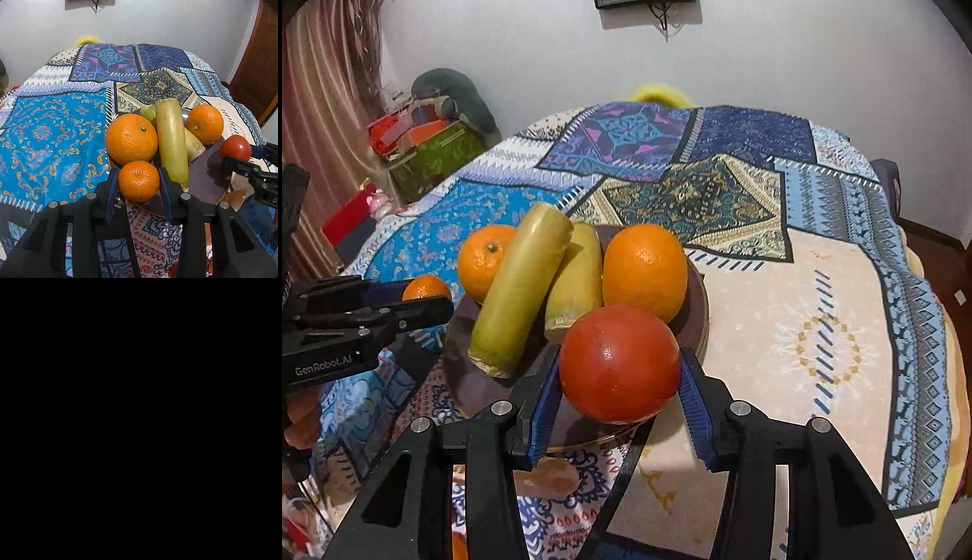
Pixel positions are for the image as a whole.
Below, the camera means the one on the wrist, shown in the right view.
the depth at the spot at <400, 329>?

Relative to the camera, the spot at <400, 329> sits at a depth of 11.5 centimetres.

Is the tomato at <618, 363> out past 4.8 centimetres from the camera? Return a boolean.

true

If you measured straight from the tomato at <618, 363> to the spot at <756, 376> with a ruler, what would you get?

The direct distance between the tomato at <618, 363> and the spot at <756, 376> works out to 10.6 centimetres.

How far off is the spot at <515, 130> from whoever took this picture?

From the viewpoint of this photo, the spot at <515, 130> is 128.9 centimetres away.

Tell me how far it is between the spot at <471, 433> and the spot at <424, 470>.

The distance from the spot at <471, 433> to the spot at <424, 470> is 1.9 centimetres.

